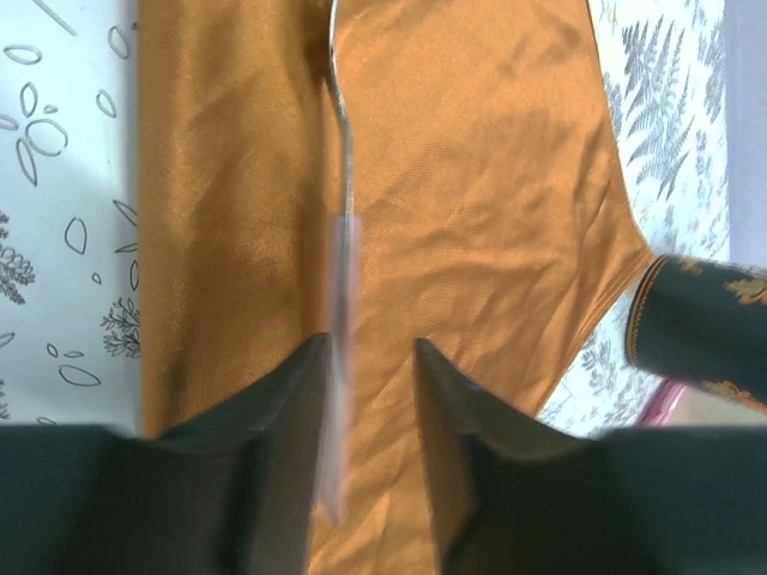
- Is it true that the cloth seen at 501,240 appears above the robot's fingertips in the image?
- Yes
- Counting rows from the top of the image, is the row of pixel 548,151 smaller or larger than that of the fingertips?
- Smaller
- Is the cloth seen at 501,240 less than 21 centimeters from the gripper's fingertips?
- Yes
